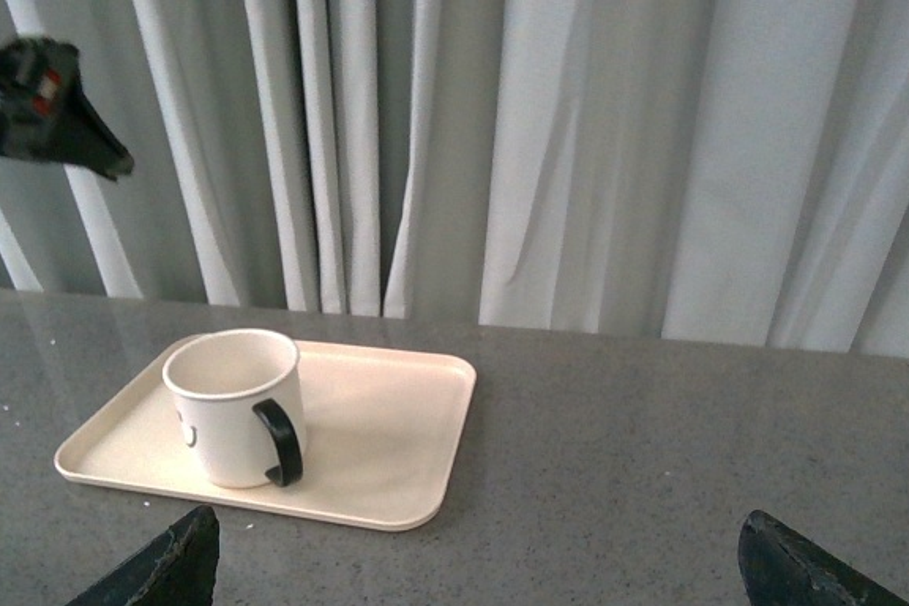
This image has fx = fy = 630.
Prompt: Quick check: fingertips to the white mug, along the approach axis, how far (cm)? Answer in a sentence.
Response: The white mug lies ahead of the gripper tips, along the gripper axis, by 27.5cm.

Prompt: The white mug sideways from the fingers: how far (cm)? Answer in a sentence.
Response: To be in line with the white mug, the fingertips should slide 13.7cm left.

